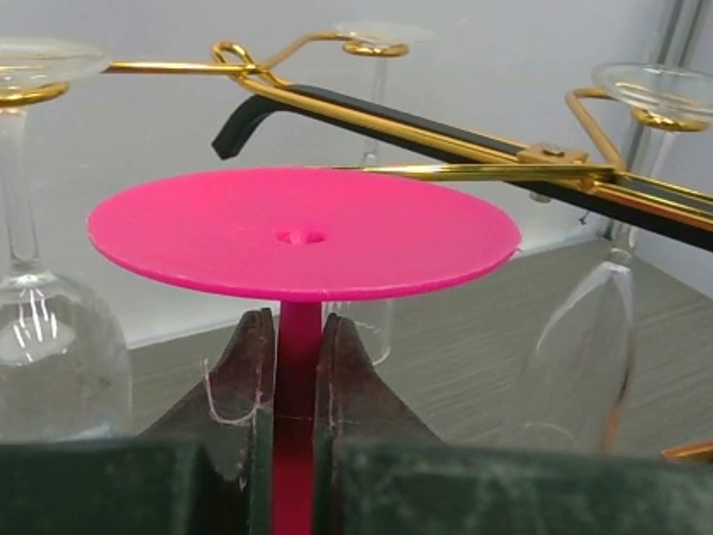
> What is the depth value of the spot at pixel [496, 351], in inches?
Looks like 23.6 inches.
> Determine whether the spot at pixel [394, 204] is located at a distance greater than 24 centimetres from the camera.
no
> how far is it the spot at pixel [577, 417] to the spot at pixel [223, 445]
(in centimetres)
I'd say 32.3 centimetres.
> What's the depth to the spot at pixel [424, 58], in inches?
Roughly 23.8 inches.
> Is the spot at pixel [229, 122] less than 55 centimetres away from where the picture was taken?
yes
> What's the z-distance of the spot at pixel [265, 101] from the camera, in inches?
Roughly 10.5 inches from the viewpoint.
